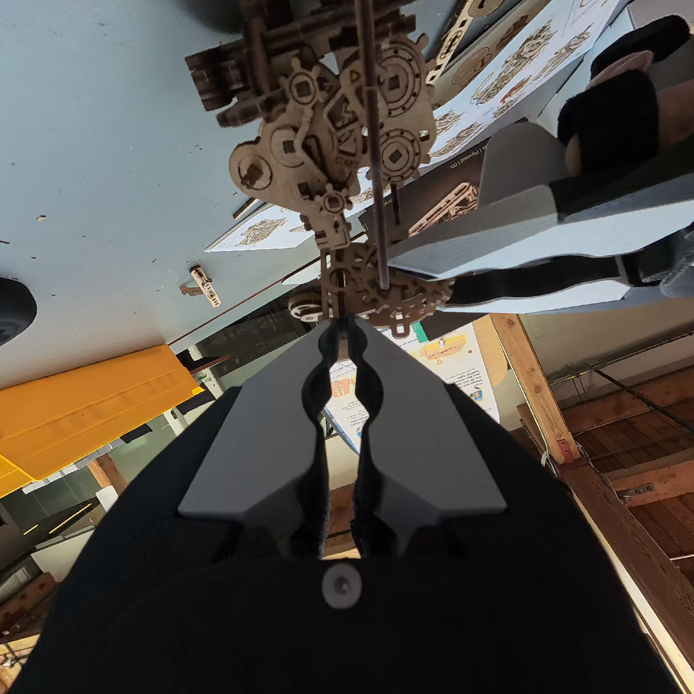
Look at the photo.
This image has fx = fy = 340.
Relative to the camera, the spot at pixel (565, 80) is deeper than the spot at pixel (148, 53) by 21.0 cm.
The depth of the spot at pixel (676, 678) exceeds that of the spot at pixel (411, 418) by 166.1 cm.
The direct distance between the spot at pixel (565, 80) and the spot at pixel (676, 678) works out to 288.4 cm.
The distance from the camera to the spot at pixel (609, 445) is 364.2 cm.
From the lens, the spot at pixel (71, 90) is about 9.8 cm away.
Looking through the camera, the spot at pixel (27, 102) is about 9.5 cm away.
